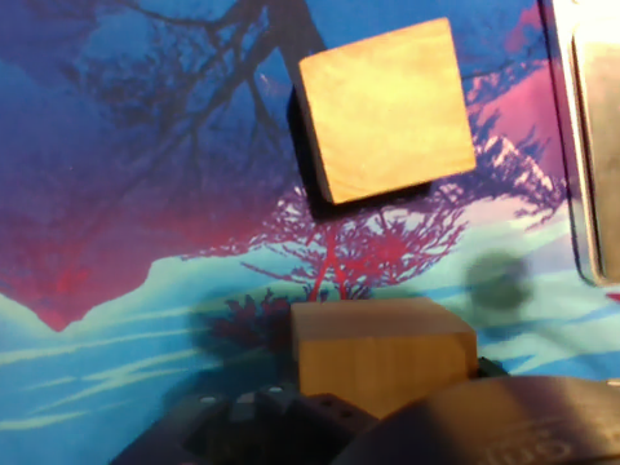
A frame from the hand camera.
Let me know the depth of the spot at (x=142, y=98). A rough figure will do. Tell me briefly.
In camera coordinates, the spot at (x=142, y=98) has a depth of 23 centimeters.
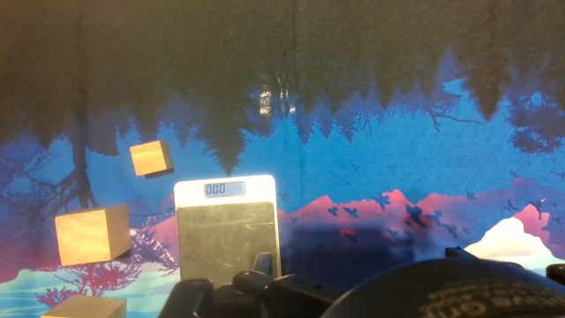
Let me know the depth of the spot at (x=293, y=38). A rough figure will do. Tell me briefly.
In camera coordinates, the spot at (x=293, y=38) has a depth of 42 centimeters.
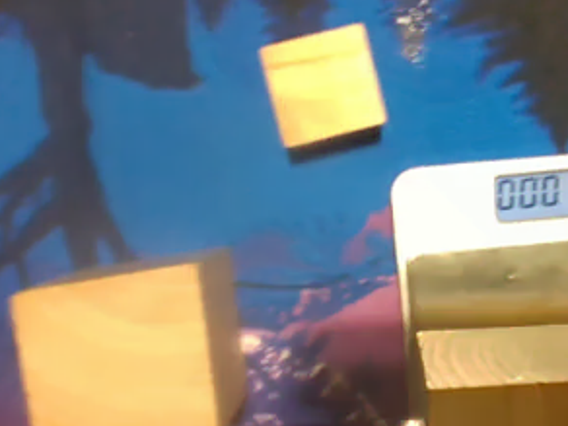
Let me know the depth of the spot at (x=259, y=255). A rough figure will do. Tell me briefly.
In camera coordinates, the spot at (x=259, y=255) has a depth of 29 centimeters.
